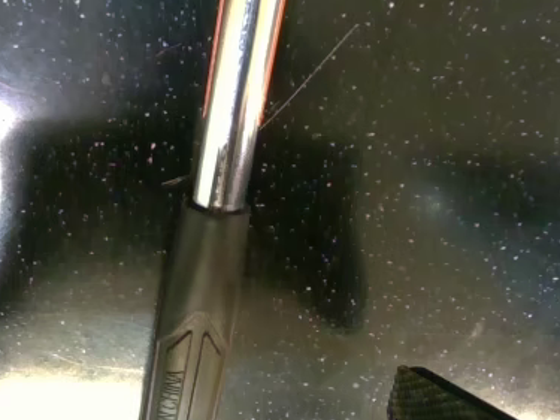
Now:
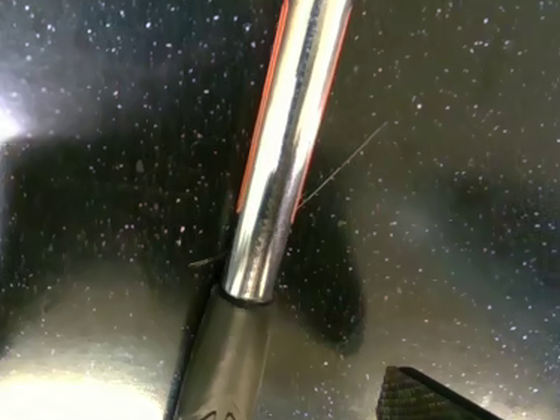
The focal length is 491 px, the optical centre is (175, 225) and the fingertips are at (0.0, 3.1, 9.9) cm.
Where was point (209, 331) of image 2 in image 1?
[182, 246]
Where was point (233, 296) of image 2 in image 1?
[203, 206]
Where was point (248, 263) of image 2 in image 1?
[216, 169]
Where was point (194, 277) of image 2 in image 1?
[169, 198]
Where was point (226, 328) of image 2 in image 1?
[198, 239]
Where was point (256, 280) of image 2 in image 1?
[224, 186]
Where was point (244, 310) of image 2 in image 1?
[214, 220]
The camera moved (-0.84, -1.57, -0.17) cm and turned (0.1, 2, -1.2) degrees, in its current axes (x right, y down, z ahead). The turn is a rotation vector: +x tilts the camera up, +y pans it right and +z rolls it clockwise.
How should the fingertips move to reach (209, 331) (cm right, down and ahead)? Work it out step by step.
In image 1: (182, 246)
Lens distortion: small
Without the rotation = (182, 246) rotated by (-0.1, -2, 1.2) degrees = (164, 247)
Shift in y = 247 - 331 = -84 px
Pixels from centre = 247 - 225 = 22 px
Depth = (focal length * move down - pixels from centre * move ahead) / shift = (491 * (-1.57) - 22 * (-0.17)) / (-84) = (-770.87 - (-3.74)) / (-84) = -767.13 / (-84) = 9.1 cm
Right of the camera = (x - centre x) * depth / focal length = (209 - 175) * 9.1 / 491 = 0.6 cm
Down from the camera = (y - centre y) * depth / focal length = (331 - 225) * 9.1 / 491 = 2.0 cm
Offset = (right, down, depth) - fingertips = (0.6, 2.0, 9.1) - (0.0, 3.1, 9.9) = (0.6, -1.1, -0.8) cm
Would closing now pinch that exact spot? maybe
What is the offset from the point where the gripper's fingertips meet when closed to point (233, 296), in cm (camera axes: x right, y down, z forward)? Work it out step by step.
In image 1: (203, 206)
Lens distortion: small
Without the rotation = (203, 206) rotated by (-0.1, -2, 1.2) degrees = (186, 207)
Shift in y = 207 - 296 = -89 px
Pixels from centre = 207 - 225 = -18 px
Depth = (focal length * move down - pixels from centre * move ahead) / shift = (491 * (-1.57) - (-18) * (-0.17)) / (-89) = (-770.87 - 3.06) / (-89) = -773.93 / (-89) = 8.7 cm
Right of the camera = (x - centre x) * depth / focal length = (233 - 175) * 8.7 / 491 = 1.0 cm
Down from the camera = (y - centre y) * depth / focal length = (296 - 225) * 8.7 / 491 = 1.3 cm
Offset = (right, down, depth) - fingertips = (1.0, 1.3, 8.7) - (0.0, 3.1, 9.9) = (1.0, -1.8, -1.2) cm
Would closing now pinch that exact spot? no
